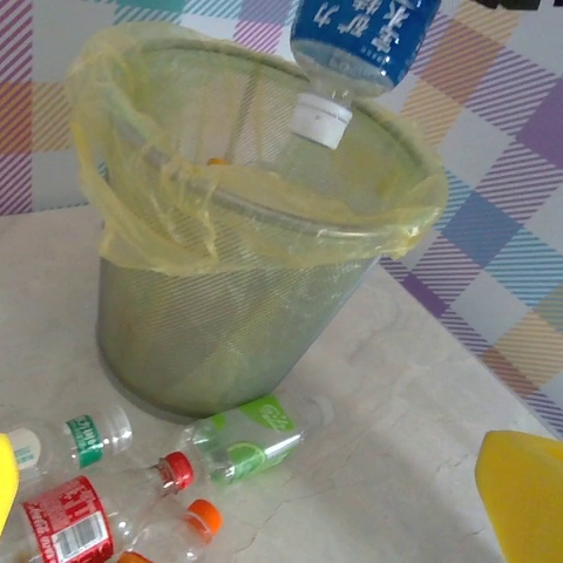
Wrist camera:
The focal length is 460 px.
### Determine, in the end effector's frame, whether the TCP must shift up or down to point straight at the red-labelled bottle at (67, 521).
down

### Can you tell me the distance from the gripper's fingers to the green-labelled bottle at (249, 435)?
0.324 m

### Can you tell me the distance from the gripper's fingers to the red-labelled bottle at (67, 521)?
0.277 m

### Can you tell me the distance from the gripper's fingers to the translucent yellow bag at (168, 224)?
0.198 m

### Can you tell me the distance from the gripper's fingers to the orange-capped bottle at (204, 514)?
0.318 m

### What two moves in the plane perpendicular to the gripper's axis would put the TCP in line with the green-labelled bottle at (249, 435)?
0.006 m right; 0.224 m down

